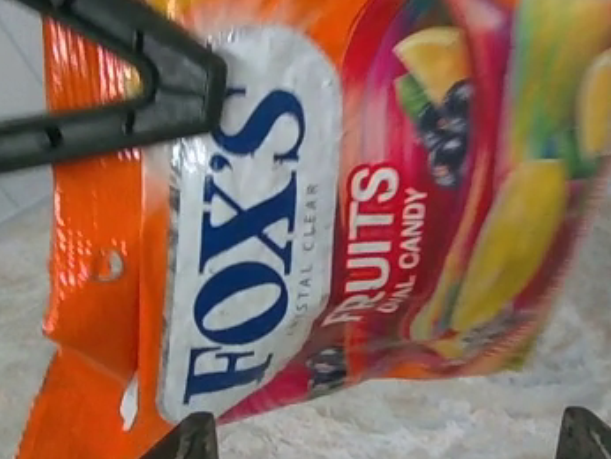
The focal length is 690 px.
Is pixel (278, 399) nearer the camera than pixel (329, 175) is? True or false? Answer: False.
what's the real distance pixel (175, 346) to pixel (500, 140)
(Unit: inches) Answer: 3.4 in.
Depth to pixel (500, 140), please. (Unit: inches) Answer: 6.2 in.
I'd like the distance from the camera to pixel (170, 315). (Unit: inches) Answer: 5.6 in.
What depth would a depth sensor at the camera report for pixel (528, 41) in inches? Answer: 6.2 in.
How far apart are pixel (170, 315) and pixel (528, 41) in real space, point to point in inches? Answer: 4.0 in.
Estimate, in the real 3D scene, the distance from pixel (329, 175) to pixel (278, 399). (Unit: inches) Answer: 2.6 in.
